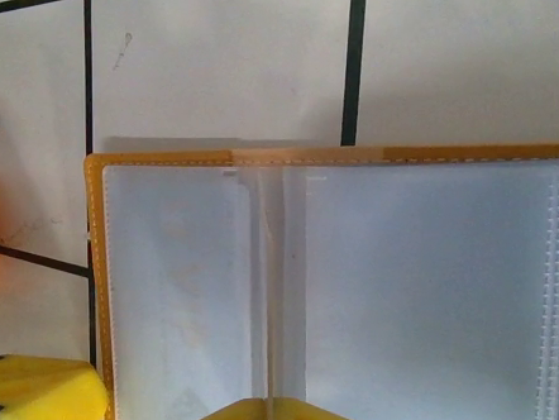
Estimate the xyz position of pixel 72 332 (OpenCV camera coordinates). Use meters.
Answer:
(-0.082, 0.048, 0.192)

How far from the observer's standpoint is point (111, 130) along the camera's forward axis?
17.0cm

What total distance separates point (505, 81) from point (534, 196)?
0.03 meters

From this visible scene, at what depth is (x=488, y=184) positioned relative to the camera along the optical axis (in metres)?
0.10

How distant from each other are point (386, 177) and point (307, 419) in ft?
0.19

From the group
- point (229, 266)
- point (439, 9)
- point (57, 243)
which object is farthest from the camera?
point (57, 243)

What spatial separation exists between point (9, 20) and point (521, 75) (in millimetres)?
187

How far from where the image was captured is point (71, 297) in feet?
0.62

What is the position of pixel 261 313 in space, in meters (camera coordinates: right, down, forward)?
(-0.005, 0.028, 0.134)

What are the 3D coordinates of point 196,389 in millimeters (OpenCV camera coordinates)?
(-25, 55, 148)

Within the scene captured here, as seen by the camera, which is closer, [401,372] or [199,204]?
[401,372]

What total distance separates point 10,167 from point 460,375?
188mm

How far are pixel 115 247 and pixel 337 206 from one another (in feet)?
0.27

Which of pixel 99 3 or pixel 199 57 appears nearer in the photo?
pixel 199 57

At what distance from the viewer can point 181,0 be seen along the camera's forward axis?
0.492ft

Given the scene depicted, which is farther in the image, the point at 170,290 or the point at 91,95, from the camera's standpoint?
the point at 91,95

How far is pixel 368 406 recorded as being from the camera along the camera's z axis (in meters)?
0.12

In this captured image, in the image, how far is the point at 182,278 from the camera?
0.15m

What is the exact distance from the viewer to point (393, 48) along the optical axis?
0.12 metres

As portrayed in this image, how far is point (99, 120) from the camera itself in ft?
0.57

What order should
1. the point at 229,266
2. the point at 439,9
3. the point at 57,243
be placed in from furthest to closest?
the point at 57,243
the point at 229,266
the point at 439,9

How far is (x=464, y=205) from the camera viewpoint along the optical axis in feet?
0.34

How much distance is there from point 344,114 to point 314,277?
0.134ft
